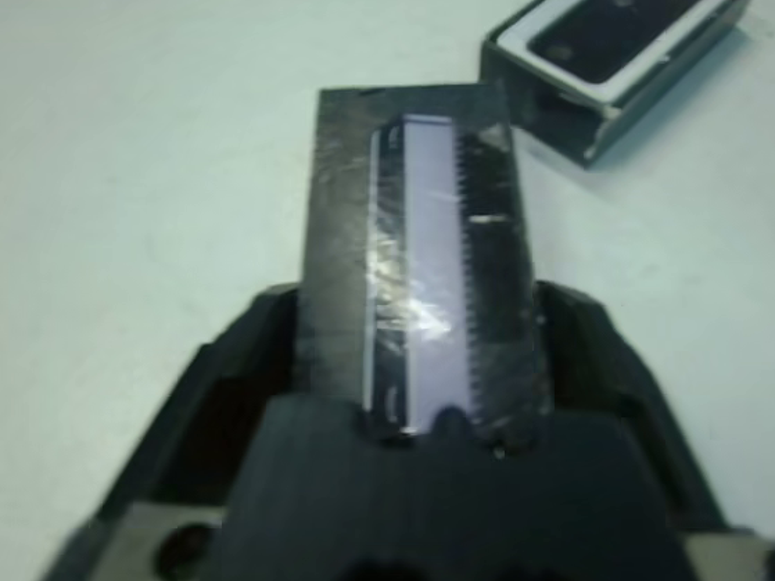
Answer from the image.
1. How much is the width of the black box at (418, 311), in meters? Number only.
0.051
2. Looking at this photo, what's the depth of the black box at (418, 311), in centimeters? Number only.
8.8
